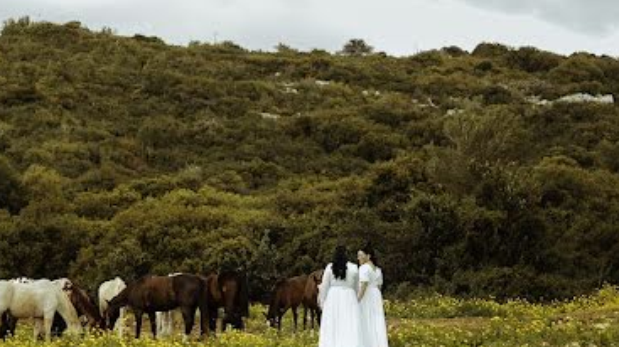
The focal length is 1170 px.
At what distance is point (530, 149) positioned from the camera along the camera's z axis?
52.9m

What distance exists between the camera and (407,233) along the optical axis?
3285 centimetres

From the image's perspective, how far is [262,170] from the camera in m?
51.9

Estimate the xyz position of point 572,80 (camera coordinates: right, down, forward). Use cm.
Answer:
(1625, -578, 7144)

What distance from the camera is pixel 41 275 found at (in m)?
37.1

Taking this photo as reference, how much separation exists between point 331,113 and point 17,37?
2624 centimetres

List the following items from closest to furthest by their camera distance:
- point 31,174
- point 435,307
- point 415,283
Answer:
point 435,307 < point 415,283 < point 31,174

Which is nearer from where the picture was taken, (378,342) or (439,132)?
(378,342)

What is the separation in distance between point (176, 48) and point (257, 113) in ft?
62.7

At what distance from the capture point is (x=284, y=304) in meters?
24.0

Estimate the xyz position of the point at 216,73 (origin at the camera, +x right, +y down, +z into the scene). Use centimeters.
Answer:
(-573, -623, 7266)

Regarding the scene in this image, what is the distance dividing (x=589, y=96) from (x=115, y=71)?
27.7m

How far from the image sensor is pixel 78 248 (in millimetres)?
38011

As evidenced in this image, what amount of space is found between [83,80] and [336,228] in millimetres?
35838

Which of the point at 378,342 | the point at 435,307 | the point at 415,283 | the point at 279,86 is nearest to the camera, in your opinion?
the point at 378,342

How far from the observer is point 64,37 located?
78.3 metres

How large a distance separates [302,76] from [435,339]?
2194 inches

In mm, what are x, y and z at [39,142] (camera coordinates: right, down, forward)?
(-12381, -1443, 54301)

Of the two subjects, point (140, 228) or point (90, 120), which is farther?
point (90, 120)

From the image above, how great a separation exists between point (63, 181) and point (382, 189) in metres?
14.9

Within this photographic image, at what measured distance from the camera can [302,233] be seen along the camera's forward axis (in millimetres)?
35271

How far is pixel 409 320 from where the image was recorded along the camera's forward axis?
24916 mm
